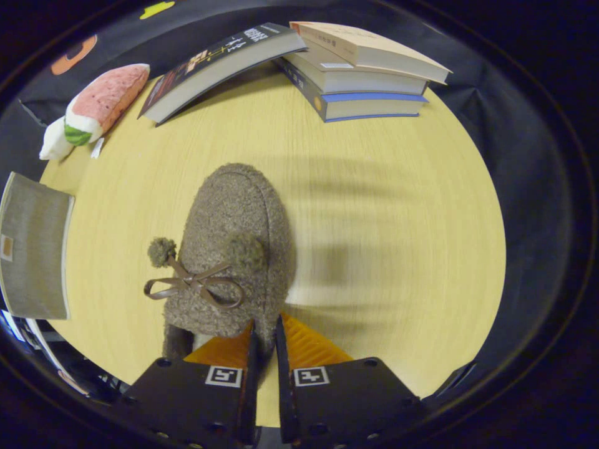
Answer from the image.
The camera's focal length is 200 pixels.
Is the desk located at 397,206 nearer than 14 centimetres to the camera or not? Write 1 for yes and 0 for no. 0
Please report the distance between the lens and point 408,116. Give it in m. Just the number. 0.212
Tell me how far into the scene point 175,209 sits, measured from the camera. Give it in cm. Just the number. 17.7
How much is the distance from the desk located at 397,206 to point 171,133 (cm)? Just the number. 29.9
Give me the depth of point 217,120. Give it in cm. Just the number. 21.1
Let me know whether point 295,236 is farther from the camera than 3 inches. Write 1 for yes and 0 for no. 1
